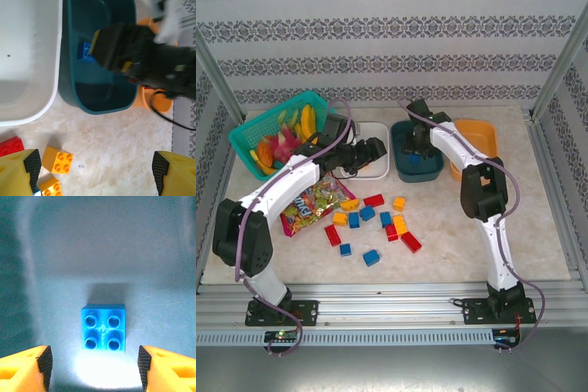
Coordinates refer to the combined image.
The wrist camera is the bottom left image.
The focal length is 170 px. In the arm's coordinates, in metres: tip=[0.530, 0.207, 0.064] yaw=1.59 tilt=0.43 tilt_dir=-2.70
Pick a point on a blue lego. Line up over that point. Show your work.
Blue lego: pixel (104, 327)
Spot straight below the gripper: (101, 338)
Error right in the image ≈ 0.001 m
Error up in the image ≈ 0.007 m
Image right, in the arm's axes = (cos(yaw), sin(yaw)) = (cos(1.59), sin(1.59)) = (-0.019, 1.000)
Image up, in the arm's axes = (-sin(yaw), cos(yaw)) = (-1.000, -0.019)
Move = error right * image right + error up * image up = 0.001 * (-0.019, 1.000) + 0.007 * (-1.000, -0.019) = (-0.007, 0.001) m
Target = tip + move = (0.530, 0.207) + (-0.007, 0.001) = (0.523, 0.208) m
Length of the move = sqrt((-0.007)^2 + 0.001^2) = 0.007 m
Lined up before moving (within 0.02 m)? 0.007 < 0.02, so yes
